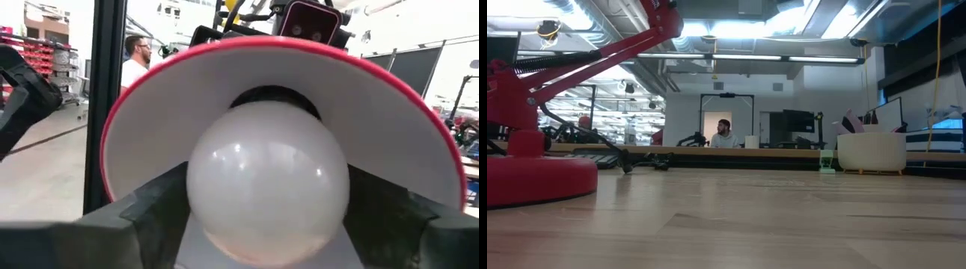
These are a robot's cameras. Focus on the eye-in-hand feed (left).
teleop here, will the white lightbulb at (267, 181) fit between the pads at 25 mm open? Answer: No.
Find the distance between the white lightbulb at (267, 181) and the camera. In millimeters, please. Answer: Approximately 68 mm.
